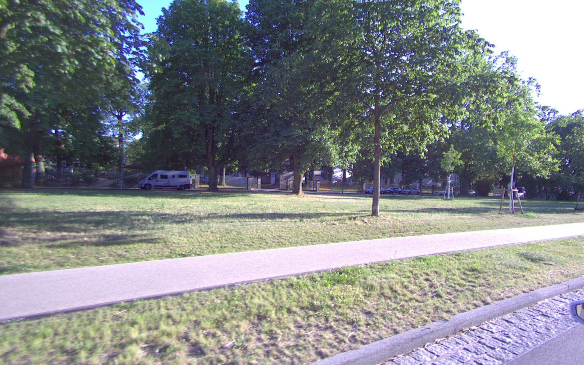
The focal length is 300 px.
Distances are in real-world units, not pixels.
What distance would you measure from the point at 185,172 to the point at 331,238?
35.2 m

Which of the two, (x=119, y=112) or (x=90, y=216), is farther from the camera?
(x=119, y=112)

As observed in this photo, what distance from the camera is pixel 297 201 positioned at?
18464 millimetres

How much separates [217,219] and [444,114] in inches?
295

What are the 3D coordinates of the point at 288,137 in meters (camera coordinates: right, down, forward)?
(-0.43, -3.50, 23.05)

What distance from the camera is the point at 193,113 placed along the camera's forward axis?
78.1 feet

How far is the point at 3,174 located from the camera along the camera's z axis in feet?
37.5

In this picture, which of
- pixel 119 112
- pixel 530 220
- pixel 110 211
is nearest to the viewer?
pixel 110 211

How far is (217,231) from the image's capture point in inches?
280

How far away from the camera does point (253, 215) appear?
1052 cm

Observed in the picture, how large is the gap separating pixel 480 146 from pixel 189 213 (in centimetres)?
4110

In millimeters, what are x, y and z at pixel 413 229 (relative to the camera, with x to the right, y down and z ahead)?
(3625, 1299, 9091)

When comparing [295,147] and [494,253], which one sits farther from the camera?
[295,147]

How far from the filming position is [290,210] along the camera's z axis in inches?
507

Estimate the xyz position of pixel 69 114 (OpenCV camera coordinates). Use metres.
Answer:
(-18.69, -5.63, 24.86)

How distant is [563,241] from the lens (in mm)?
8438

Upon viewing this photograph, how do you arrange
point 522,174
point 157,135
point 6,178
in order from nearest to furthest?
point 6,178, point 157,135, point 522,174

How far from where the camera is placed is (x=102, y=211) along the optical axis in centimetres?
1001

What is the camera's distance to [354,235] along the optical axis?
25.5 ft

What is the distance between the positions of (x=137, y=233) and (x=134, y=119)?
6868cm

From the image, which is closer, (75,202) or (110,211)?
(110,211)

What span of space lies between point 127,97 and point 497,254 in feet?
29.6

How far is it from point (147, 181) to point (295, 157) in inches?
864
